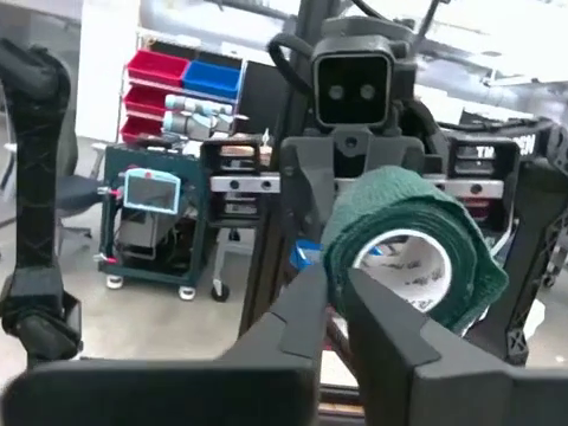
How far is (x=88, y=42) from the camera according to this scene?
4.329m

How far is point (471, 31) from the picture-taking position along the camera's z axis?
447.9cm

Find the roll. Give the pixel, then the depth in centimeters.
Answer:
(405,247), 11.9 centimeters

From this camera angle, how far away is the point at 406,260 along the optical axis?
4.86 inches

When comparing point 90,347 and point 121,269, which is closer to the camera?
point 90,347

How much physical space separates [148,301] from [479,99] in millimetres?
4485

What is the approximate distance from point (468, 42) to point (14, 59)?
501.5cm

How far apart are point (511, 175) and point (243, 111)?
406.9 centimetres

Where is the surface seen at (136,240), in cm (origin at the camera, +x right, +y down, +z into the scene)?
(-89.8, 17.1, 236.9)

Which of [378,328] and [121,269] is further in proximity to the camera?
[121,269]

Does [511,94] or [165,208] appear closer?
[165,208]

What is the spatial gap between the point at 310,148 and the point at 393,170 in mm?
83

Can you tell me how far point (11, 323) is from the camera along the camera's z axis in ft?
1.419

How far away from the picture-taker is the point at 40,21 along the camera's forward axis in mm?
4311

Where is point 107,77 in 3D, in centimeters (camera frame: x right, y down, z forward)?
(-197.6, -151.6, 434.5)

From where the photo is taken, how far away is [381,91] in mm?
222

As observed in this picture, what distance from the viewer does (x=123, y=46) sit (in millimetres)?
4326

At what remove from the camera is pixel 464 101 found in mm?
4663
